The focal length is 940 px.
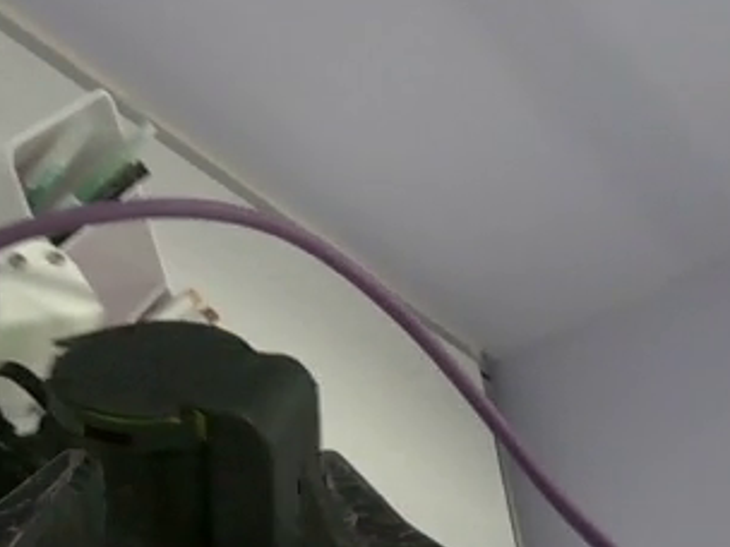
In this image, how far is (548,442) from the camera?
3.399 ft

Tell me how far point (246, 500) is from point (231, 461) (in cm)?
1.1

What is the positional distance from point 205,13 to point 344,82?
130 mm

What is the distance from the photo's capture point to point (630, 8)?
75.7cm

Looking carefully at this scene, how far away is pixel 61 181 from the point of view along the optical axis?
18.21 inches

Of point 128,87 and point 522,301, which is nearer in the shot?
point 128,87

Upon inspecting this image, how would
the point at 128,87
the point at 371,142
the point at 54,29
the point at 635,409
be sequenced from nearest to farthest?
the point at 54,29 → the point at 128,87 → the point at 371,142 → the point at 635,409

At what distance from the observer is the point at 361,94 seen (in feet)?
2.597

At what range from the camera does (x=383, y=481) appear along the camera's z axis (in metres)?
0.771

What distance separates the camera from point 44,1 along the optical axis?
0.680 m

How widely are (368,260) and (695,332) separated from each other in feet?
1.104

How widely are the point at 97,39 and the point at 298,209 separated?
255 mm

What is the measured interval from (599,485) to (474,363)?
7.21 inches

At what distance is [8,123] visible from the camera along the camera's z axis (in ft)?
1.949

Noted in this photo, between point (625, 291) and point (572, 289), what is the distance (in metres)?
0.056

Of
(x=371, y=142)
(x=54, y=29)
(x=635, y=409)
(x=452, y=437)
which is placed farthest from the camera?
(x=635, y=409)

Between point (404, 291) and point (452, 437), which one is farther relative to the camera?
point (404, 291)

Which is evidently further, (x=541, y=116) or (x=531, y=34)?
(x=541, y=116)

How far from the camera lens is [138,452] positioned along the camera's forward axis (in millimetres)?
231

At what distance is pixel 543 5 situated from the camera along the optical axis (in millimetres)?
747

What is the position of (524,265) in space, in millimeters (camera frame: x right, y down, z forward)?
(159, -7, 992)

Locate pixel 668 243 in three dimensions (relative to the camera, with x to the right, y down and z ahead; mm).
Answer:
(297, -27, 986)

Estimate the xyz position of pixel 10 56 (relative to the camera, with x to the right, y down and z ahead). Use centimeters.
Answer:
(-24.1, -14.9, 63.0)
